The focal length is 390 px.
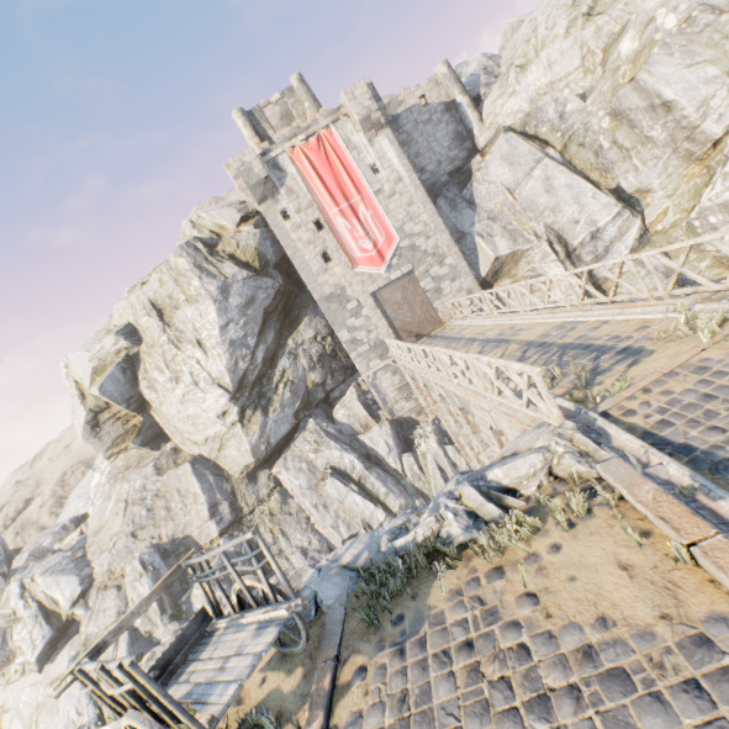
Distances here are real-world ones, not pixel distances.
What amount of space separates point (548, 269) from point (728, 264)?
25.0 feet

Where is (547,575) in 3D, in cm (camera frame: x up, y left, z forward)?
(-219, -190, 423)

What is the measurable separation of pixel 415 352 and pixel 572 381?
8.01 m

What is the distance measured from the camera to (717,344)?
20.8 feet

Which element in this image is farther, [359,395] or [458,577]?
[359,395]

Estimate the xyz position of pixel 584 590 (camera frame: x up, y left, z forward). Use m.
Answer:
(-2.13, -2.08, 3.86)

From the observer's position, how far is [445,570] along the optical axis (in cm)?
511

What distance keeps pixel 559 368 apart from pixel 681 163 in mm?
17804

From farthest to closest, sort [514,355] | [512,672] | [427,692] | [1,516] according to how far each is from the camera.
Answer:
[1,516]
[514,355]
[427,692]
[512,672]

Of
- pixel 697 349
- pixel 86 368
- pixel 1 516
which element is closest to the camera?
pixel 697 349

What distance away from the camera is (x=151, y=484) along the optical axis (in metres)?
25.2

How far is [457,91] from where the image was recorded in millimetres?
25574

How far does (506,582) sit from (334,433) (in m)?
20.0

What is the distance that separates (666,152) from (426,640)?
2450 centimetres

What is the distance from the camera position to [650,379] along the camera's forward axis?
637 cm

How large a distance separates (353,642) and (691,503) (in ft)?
13.1

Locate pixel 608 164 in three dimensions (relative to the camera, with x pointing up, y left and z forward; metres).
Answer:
(11.08, -13.45, 21.79)

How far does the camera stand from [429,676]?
154 inches

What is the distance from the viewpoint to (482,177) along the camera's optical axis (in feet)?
82.0

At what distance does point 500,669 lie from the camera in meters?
3.62

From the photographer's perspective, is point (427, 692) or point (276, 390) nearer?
point (427, 692)

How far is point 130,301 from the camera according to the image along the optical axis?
26939 mm

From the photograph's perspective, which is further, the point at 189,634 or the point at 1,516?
the point at 1,516
